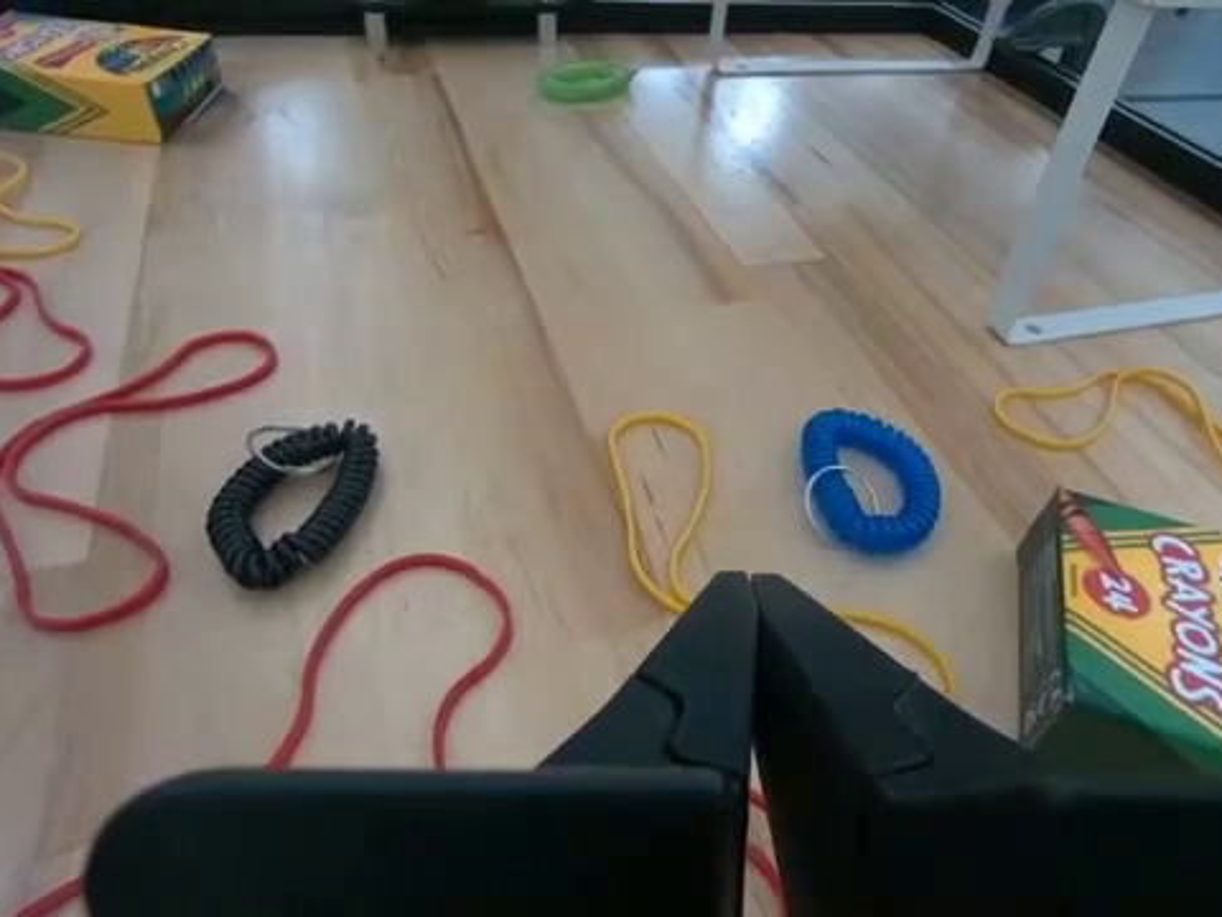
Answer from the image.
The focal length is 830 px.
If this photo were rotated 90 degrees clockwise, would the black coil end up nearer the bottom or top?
top

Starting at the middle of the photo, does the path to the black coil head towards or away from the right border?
away from

